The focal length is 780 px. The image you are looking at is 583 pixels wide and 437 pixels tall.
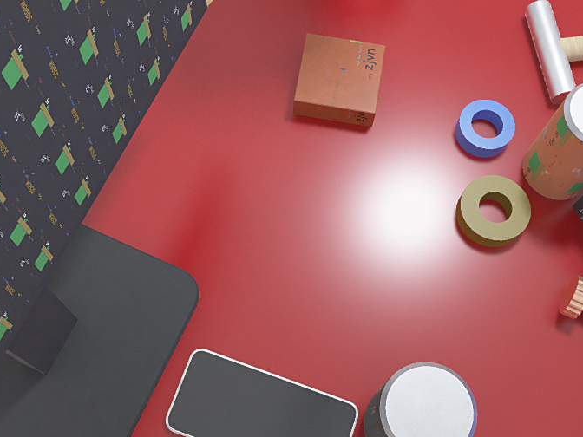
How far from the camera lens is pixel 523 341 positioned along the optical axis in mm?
720

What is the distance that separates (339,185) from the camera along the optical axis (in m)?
0.769

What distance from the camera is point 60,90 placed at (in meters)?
0.467

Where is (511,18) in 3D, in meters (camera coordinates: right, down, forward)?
(0.238, -0.216, 0.846)

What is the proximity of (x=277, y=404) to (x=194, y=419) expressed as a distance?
73 millimetres

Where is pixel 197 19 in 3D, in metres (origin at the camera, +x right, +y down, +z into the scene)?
(-0.078, -0.166, 0.648)

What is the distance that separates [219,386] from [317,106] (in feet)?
0.942

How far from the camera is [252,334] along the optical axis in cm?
71.3

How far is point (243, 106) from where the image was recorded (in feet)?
2.614

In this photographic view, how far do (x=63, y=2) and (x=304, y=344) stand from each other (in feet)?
1.289

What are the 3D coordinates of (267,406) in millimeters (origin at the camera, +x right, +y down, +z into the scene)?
(-21, 165, 683)

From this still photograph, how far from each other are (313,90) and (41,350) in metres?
0.354

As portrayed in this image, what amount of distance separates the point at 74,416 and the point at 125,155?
0.256 metres

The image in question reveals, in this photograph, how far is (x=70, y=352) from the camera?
69.1 cm

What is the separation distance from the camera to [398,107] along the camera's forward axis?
2.633 feet

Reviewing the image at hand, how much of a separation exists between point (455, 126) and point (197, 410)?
37.9cm

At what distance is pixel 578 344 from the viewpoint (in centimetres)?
72.1

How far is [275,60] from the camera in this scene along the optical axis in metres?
0.818
